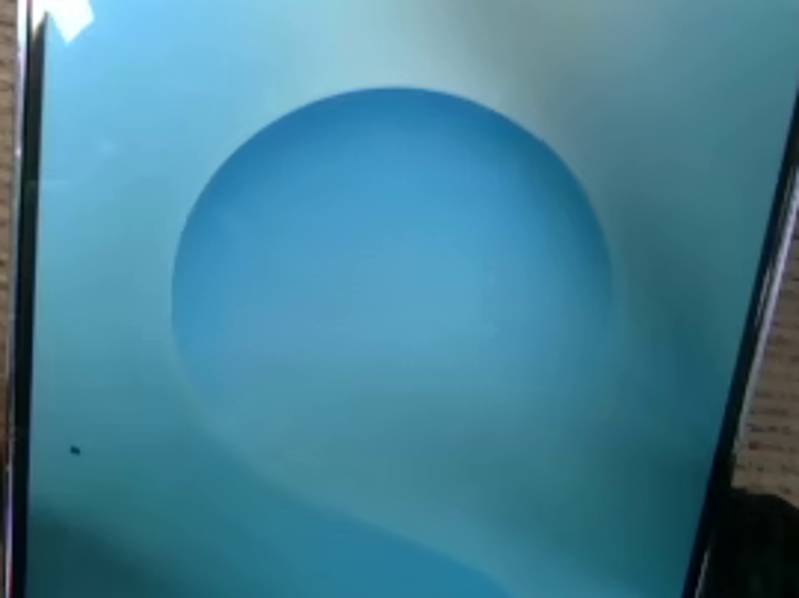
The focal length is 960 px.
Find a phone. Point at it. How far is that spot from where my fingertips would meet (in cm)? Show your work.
Where the fingertips would meet: pixel (344, 538), depth ~ 9.5 cm
Phone: pixel (427, 4), depth ~ 8.5 cm
Ahead = object depth - fingertip depth = 8.5 - 9.5 = -1.0 cm
Right of the fingertips ~ 0.7 cm
Down from the fingertips ~ -5.1 cm
Total distance = sqrt(ahead**2 + right**2 + down**2) = sqrt((-1.0)**2 + 0.7**2 + (-5.1)**2) = 5.2 cm
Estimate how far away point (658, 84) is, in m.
0.088
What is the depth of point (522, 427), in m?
0.094
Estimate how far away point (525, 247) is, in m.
0.089
